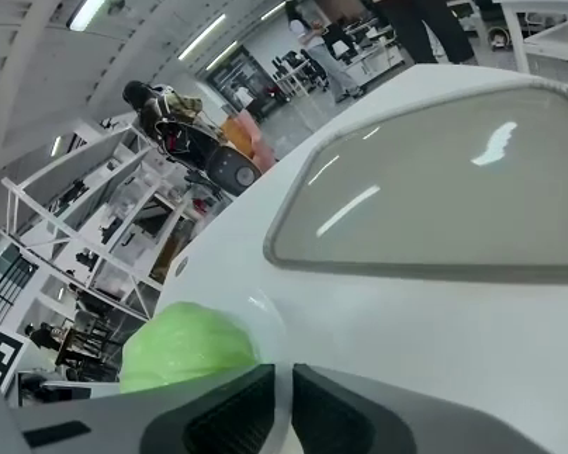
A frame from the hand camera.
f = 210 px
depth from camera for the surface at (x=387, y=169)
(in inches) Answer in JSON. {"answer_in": 8.8}
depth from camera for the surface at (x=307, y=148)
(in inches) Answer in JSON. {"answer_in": 16.8}
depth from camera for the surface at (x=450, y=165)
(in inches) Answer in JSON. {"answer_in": 6.7}
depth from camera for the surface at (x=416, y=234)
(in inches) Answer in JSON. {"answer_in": 6.1}
